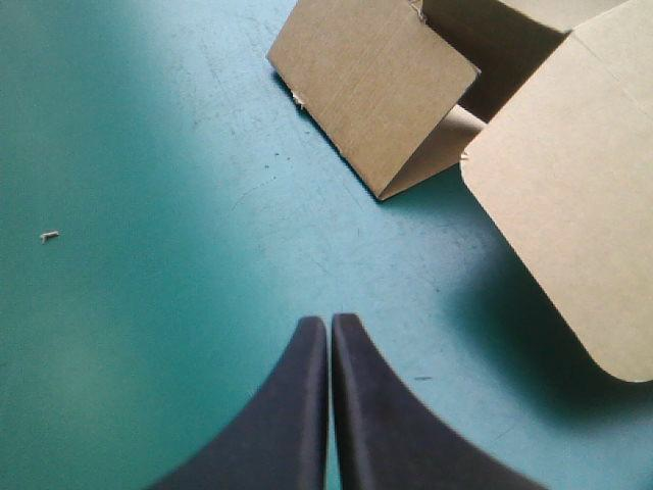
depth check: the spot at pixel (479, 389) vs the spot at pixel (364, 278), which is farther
The spot at pixel (364, 278)

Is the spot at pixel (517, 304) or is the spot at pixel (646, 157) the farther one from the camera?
The spot at pixel (517, 304)

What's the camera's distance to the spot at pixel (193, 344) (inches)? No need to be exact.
11 inches

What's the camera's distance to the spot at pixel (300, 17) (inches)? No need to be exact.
15 inches

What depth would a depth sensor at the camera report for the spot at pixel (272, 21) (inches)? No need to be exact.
18 inches

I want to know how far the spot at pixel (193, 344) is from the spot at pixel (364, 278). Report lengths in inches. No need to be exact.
4 inches

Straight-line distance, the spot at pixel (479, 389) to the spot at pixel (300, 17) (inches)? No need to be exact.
11 inches

